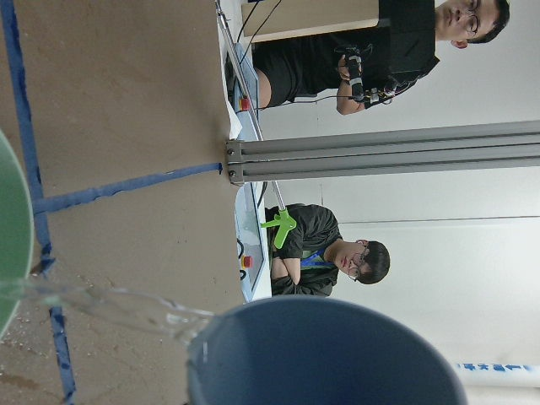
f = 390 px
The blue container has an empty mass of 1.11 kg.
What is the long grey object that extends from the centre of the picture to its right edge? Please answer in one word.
Post
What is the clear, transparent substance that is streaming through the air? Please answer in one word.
Water
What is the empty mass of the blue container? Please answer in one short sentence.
The empty mass of the blue container is 1.11 kg.
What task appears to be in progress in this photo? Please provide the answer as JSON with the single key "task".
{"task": "pouring water between two containers"}
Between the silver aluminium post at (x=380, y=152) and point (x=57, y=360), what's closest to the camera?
Point (x=57, y=360).
